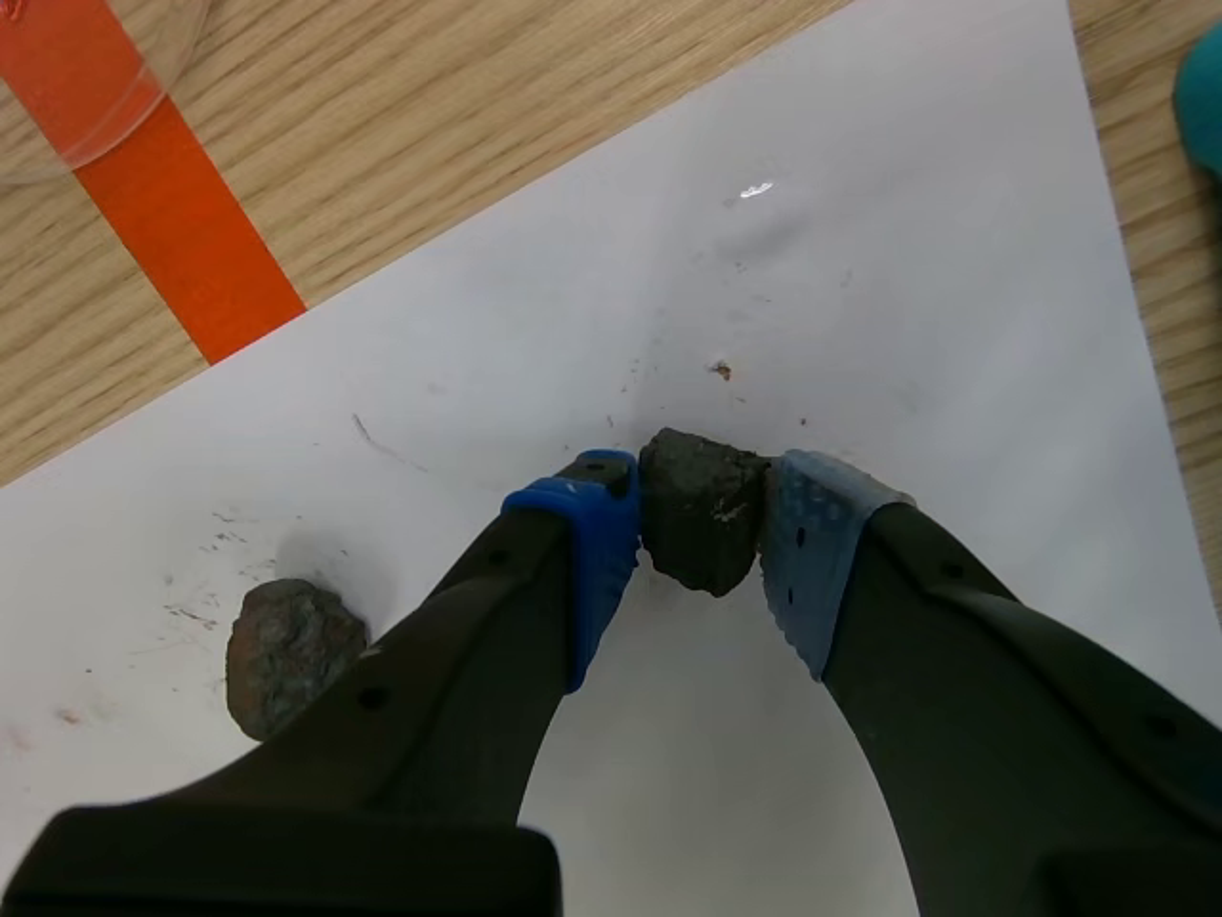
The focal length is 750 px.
Is the dark grey mineral wider than what fits between fingers that open to 4 centimeters? Return a boolean.
False
Which is it in the photo: is the white paper near (917, 289) to the left or to the right of the dark grey mineral?
Right.
in the picture, is the white paper near (917, 289) down or up relative to the dark grey mineral?
Up.
